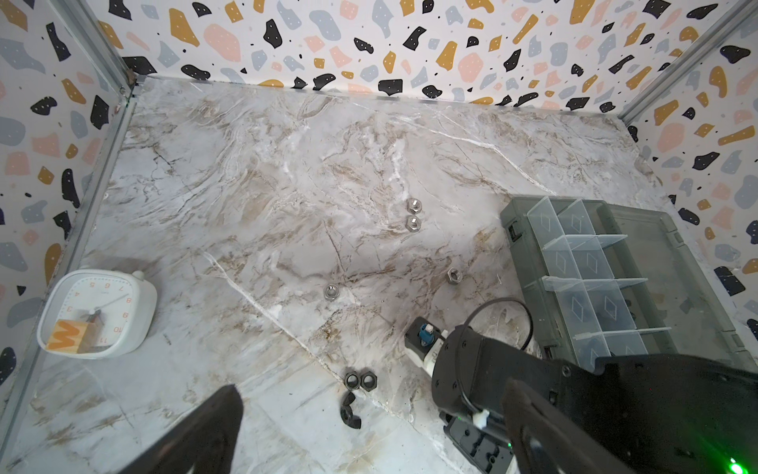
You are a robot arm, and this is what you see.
I need to know whether the grey organiser box at 573,262 is less than 30 cm from the hand's fingertips. Answer yes or no.
No.
I need to know whether the white rounded-square clock at 96,312 is less than 16 cm from the hand's fingertips. Answer yes or no.
No.
I need to know whether the black wing nut at 348,414 is less than 20 cm from the hand's fingertips. Answer yes or no.
No.
